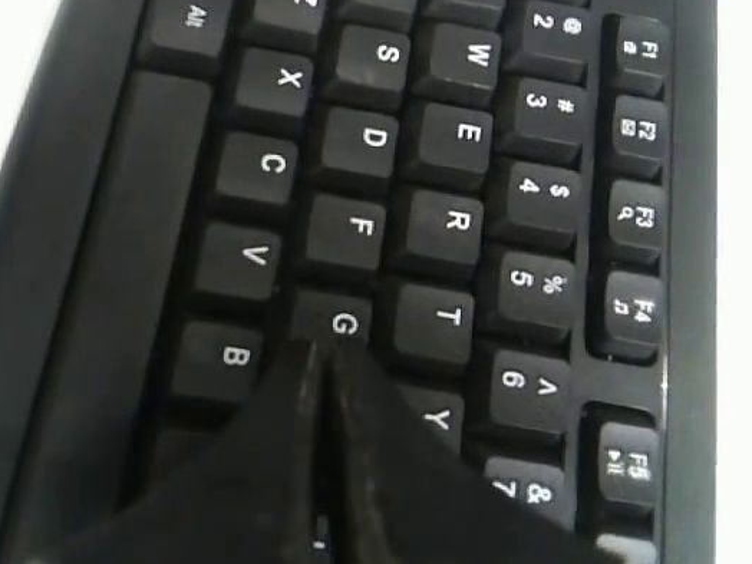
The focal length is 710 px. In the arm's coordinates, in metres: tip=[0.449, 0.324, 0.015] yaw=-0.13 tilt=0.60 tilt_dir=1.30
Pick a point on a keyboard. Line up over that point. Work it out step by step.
Keyboard: at (373, 138)
Spot straight below the gripper: (321, 426)
Offset right in the image: about 0.010 m
Offset up in the image: about 0.056 m
Image right, in the arm's axes = (cos(yaw), sin(yaw)) = (cos(-0.13), sin(-0.13)) = (0.992, -0.130)
Image up, in the arm's axes = (-sin(yaw), cos(yaw)) = (0.130, 0.992)
Move = offset right * image right + offset up * image up = 0.010 * (0.992, -0.130) + 0.056 * (0.130, 0.992) = (0.017, 0.054) m
Target = tip + move = (0.449, 0.324) + (0.017, 0.054) = (0.466, 0.378) m
Distance to move = sqrt(0.017^2 + 0.054^2) = 0.057 m
Lined up before the move (within 0.02 m)? 0.057 >= 0.02, so no
